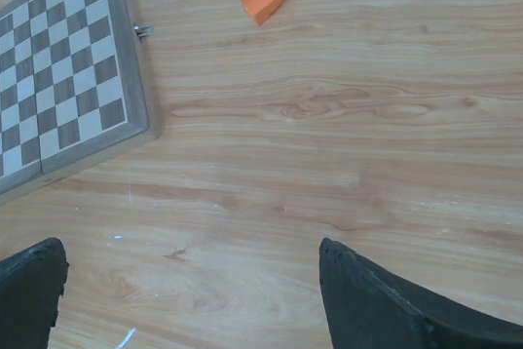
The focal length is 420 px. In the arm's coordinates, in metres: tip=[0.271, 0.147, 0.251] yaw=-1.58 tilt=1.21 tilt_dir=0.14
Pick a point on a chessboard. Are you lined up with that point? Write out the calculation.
Chessboard: at (52, 105)
Spot straight below the gripper: (304, 296)
Offset right in the picture ≈ -0.280 m
Offset up in the picture ≈ 0.230 m
Picture right, in the arm's axes = (cos(yaw), sin(yaw)) = (cos(-1.58), sin(-1.58)) = (-0.009, -1.000)
Picture up, in the arm's axes = (-sin(yaw), cos(yaw)) = (1.000, -0.009)
Move = offset right × picture right + offset up × picture up = -0.280 × (-0.009, -1.000) + 0.230 × (1.000, -0.009) = (0.233, 0.278) m
Goal = tip + move = (0.271, 0.147) + (0.233, 0.278) = (0.504, 0.425) m
Length of the move = √(0.233² + 0.278²) = 0.363 m
Lined up (within 0.02 m)? 0.363 ≥ 0.02, so no
